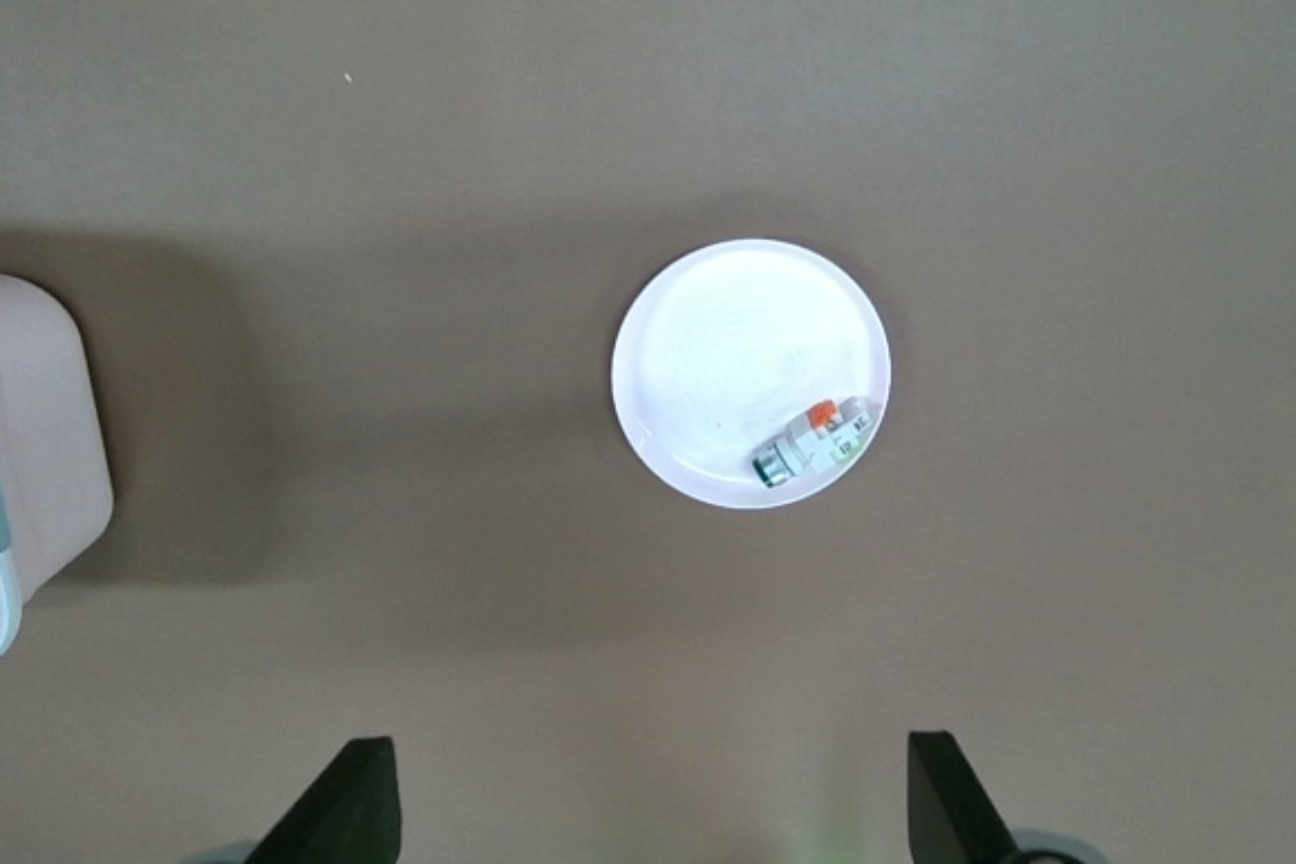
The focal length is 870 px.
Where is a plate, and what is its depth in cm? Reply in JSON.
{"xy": [717, 365], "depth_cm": 58.5}
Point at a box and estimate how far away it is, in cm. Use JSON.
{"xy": [34, 435], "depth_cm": 50.9}
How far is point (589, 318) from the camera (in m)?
0.579
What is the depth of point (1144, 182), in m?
0.554
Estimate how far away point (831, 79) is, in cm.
53.2
